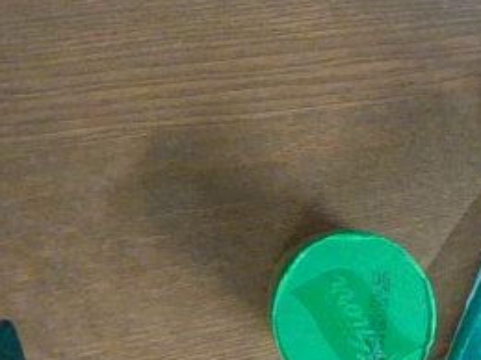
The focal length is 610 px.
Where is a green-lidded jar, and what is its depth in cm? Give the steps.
Pixel: (351, 294)
Edges: (272, 317), (435, 317)
Apparent size = 435 − 272 = 163 px
Actual size ≈ 6.6 cm
Depth = focal length × actual size / apparent size = 610 × 6.6 / 163 = 24.7 cm
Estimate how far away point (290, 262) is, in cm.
25.1
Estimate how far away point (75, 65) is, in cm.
32.7
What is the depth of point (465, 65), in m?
0.349
